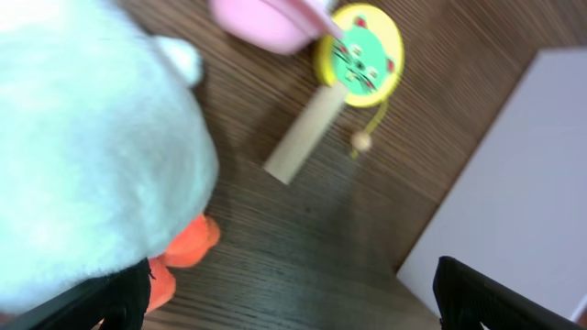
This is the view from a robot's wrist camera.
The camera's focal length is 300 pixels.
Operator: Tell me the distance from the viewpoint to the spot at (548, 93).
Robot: Its depth is about 18.8 centimetres.
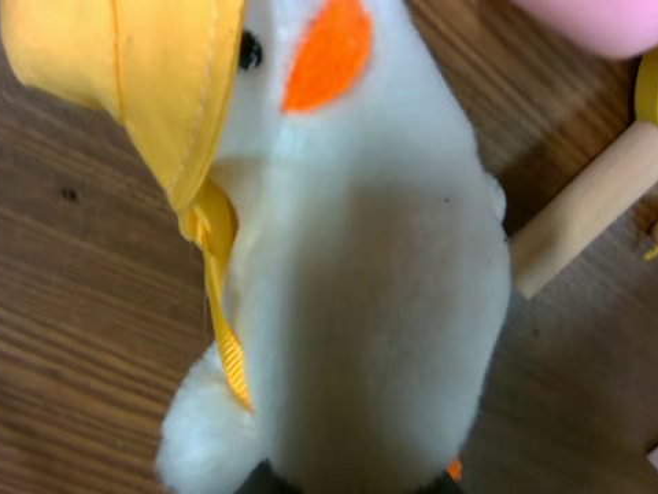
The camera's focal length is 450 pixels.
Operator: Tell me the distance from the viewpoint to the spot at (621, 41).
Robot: Its depth is about 7.3 centimetres.
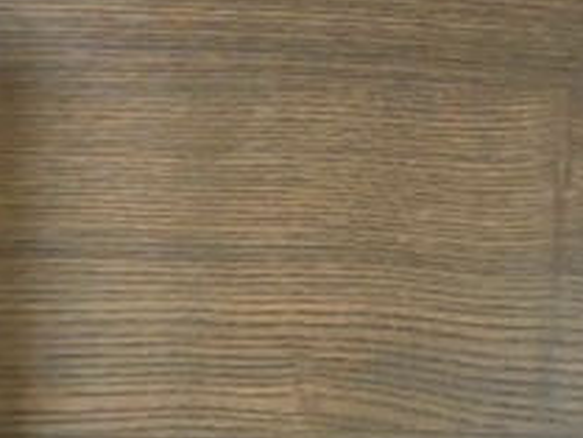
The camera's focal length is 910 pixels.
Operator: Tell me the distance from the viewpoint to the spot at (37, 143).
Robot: Its depth is about 27.1 centimetres.
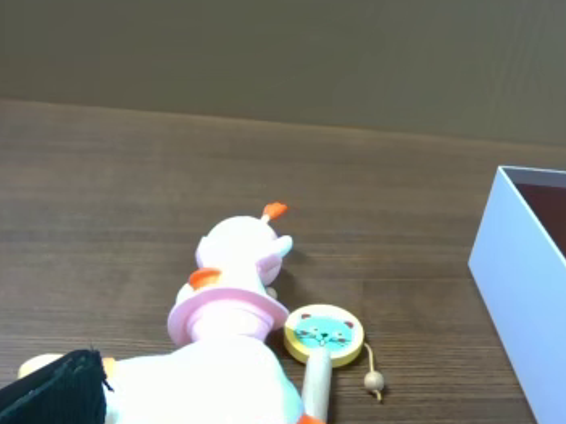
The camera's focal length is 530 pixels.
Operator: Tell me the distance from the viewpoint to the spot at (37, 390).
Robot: Its depth is about 8.3 centimetres.
